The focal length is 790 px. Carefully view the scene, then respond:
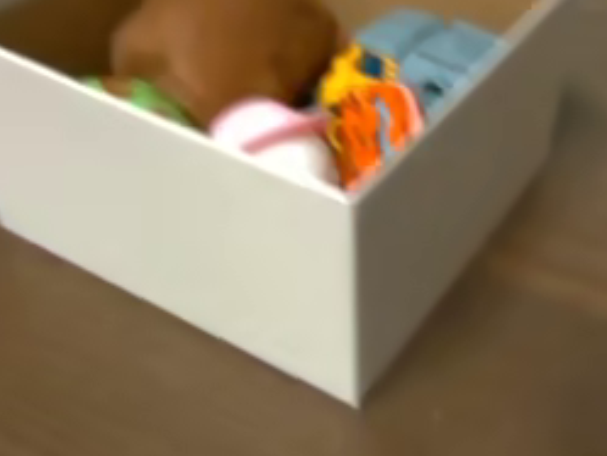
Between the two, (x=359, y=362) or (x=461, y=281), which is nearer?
(x=359, y=362)

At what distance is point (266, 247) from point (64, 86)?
82mm

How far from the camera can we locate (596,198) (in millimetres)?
380

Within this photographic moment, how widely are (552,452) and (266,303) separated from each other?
11.7 cm

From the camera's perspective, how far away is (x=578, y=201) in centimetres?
37.9

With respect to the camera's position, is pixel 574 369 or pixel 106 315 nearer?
pixel 574 369

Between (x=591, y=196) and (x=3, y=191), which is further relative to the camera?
(x=591, y=196)

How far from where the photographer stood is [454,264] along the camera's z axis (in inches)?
13.02

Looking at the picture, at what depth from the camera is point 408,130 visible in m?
0.323

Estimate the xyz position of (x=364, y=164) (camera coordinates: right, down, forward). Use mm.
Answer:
(26, -26, 331)

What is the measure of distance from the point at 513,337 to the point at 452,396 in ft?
0.133

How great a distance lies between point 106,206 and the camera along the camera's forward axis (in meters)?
0.308

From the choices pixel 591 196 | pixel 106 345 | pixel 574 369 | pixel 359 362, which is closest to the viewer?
pixel 359 362

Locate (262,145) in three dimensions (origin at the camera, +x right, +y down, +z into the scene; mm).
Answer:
(-15, -32, 325)

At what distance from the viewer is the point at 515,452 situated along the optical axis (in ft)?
0.905

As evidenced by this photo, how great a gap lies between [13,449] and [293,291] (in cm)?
11.6

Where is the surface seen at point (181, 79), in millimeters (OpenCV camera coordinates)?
(-49, -62, 352)

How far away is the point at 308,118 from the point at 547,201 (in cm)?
12.8

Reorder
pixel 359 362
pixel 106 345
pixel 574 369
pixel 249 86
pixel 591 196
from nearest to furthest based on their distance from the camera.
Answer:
pixel 359 362
pixel 574 369
pixel 106 345
pixel 249 86
pixel 591 196

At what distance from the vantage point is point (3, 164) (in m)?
0.336

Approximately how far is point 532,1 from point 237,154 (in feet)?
0.590

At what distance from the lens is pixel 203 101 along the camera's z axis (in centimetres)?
35.1

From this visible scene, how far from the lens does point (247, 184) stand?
0.806ft
